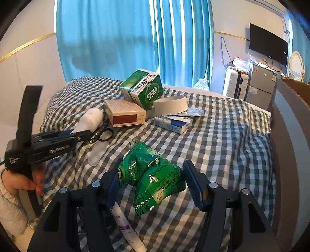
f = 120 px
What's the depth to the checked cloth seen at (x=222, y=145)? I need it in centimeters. 17.7 cm
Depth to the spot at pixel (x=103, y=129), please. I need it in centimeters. 25.6 cm
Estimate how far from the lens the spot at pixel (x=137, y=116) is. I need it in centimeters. 24.3 cm
